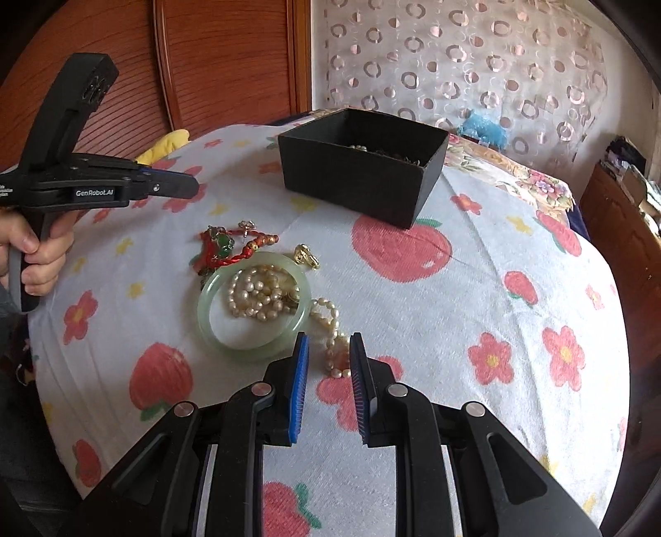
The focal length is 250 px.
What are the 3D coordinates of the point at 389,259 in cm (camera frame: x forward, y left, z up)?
(17.4, -4.2, 1.3)

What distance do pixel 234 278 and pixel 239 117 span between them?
1075mm

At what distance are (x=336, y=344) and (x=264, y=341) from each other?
0.132ft

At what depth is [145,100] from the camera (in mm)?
526

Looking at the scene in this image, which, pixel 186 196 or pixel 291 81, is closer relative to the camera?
pixel 186 196

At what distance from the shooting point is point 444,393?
0.114 m

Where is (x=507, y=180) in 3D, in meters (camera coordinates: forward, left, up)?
(0.835, -0.761, 0.419)

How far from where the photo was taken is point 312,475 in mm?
91

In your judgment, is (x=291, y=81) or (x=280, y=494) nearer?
(x=280, y=494)

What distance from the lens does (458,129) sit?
4.882 feet

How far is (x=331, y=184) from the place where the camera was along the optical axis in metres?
0.199

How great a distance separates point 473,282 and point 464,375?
0.071m

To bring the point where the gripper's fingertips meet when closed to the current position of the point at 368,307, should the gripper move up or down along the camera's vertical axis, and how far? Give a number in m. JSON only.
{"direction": "up", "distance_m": 0.019}

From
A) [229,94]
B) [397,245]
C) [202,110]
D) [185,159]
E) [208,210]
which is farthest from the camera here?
[229,94]

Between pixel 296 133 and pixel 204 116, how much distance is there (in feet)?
2.845

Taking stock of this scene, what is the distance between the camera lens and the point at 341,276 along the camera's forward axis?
16.4cm

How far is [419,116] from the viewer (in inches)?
63.44

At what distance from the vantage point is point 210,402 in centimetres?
11.2

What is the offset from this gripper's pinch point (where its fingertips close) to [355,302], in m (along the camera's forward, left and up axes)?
(0.023, -0.014, 0.022)

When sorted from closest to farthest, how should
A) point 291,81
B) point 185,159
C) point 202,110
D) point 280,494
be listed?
1. point 280,494
2. point 185,159
3. point 202,110
4. point 291,81

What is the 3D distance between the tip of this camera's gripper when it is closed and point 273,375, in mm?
49

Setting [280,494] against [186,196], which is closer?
[280,494]

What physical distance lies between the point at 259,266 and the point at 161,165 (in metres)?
0.317

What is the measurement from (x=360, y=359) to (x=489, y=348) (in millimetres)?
90

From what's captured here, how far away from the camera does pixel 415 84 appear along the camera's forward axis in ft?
4.674

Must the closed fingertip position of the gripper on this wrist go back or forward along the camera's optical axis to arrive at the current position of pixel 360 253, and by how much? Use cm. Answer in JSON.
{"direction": "forward", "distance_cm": 4.8}

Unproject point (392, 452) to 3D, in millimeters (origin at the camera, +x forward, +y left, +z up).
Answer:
(97, -30, -82)
